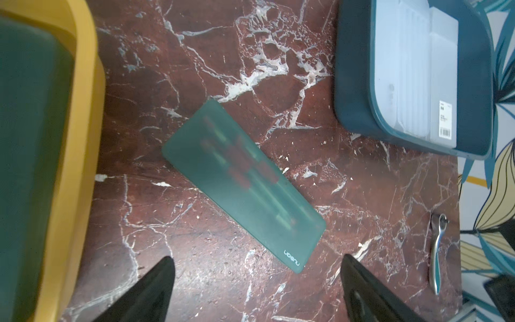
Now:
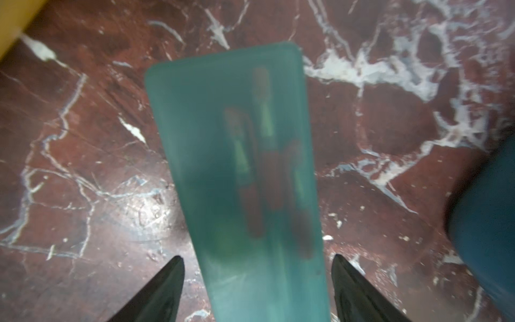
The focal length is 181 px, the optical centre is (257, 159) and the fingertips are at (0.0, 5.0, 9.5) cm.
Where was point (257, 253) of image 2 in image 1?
[253, 194]
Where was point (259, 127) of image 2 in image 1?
[219, 140]
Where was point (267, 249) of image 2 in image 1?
[256, 189]
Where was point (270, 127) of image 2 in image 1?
[223, 137]
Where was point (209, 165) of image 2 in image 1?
[208, 170]
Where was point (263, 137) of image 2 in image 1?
[223, 143]
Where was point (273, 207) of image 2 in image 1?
[246, 169]
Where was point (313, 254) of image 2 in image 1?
[279, 177]
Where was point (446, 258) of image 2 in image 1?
[351, 137]
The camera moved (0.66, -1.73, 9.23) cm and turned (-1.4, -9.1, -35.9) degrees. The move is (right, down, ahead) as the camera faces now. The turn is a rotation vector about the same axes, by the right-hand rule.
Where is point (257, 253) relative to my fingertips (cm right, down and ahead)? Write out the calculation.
Match in image 1: (253, 194)
Lens distortion: small
Corrected for the turn = (253, 194) rotated by (1.4, 9.1, 35.9) degrees = (262, 189)
Parallax in y = 189 - 253 = -64 px
Pixels from centre = 189 - 159 = 30 px
Depth = (focal length * move down - pixels from centre * move ahead) / parallax = (181 * (-1.73) - 30 * 9.23) / (-64) = (-313.13 - 276.9) / (-64) = -590.03 / (-64) = 9.2 cm
Right of the camera: about 0.0 cm
Down from the camera: about 4.5 cm
Offset = (right, down, depth) - fingertips = (0.0, 4.5, 9.2) - (0.0, 5.0, 9.5) = (0.0, -0.5, -0.3) cm
Between the fingers? yes
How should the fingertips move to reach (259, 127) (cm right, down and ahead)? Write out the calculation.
Match in image 1: (219, 140)
Lens distortion: small
Corrected for the turn = (219, 140) rotated by (1.4, 9.1, 35.9) degrees = (266, 126)
Parallax in x = 266 - 259 = 7 px, too small to triangulate
Estimated depth: about 8.8 cm
Right of the camera = (x - centre x) * depth / focal length = (259 - 257) * 8.8 / 181 = 0.1 cm
Down from the camera = (y - centre y) * depth / focal length = (127 - 159) * 8.8 / 181 = -1.6 cm
Offset = (right, down, depth) - fingertips = (0.1, -1.6, 8.8) - (0.0, 5.0, 9.5) = (0.1, -6.6, -0.7) cm
Between the fingers? no
